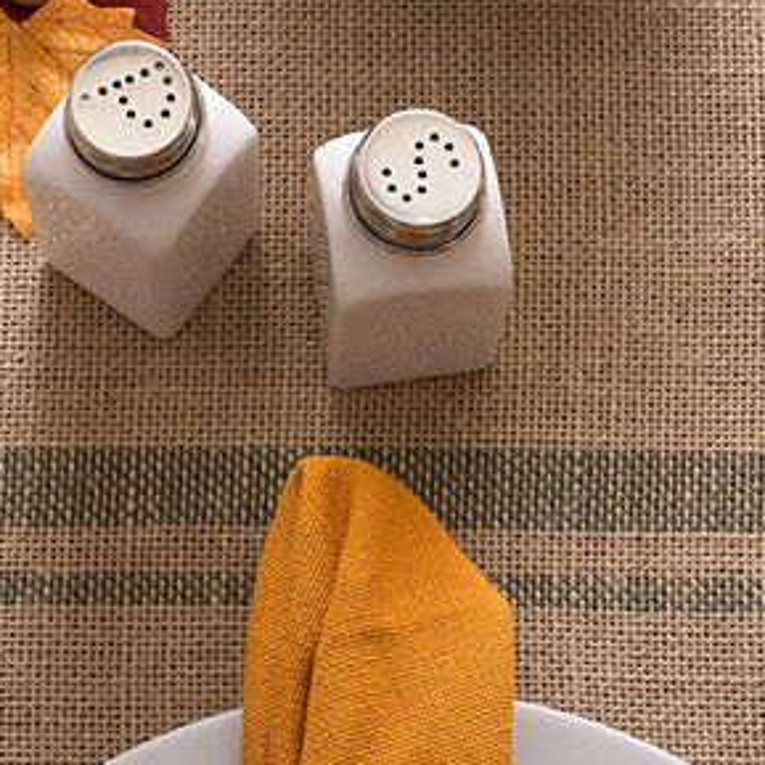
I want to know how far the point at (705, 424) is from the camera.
approx. 66.5 centimeters
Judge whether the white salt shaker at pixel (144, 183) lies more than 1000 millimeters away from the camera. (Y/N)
N
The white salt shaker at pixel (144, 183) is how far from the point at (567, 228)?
approx. 12.3 centimeters
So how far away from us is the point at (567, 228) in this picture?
approx. 67.3 centimeters
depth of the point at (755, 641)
approx. 65.3 centimeters
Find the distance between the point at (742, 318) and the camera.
approx. 67.0 centimeters
